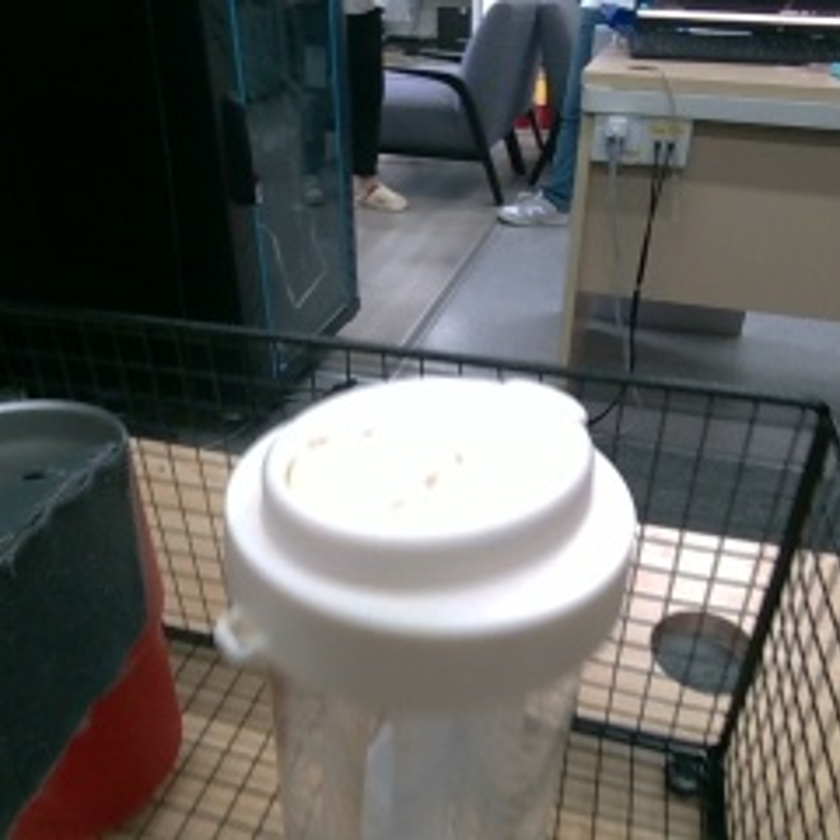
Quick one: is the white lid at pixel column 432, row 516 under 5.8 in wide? Yep
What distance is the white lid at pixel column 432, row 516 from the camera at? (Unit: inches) Roughly 5.3 in
